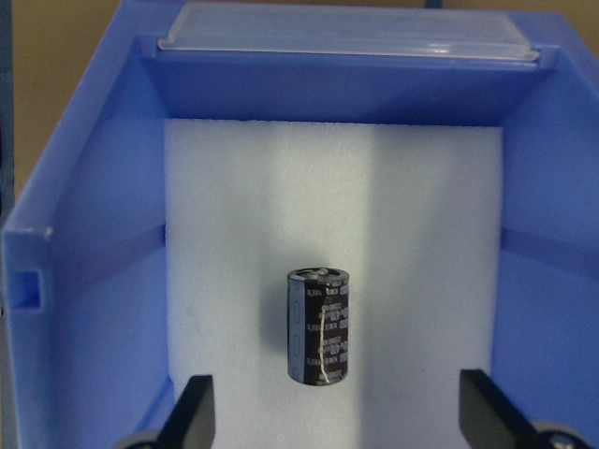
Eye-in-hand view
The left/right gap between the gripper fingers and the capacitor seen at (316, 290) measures 0.2 inches left.
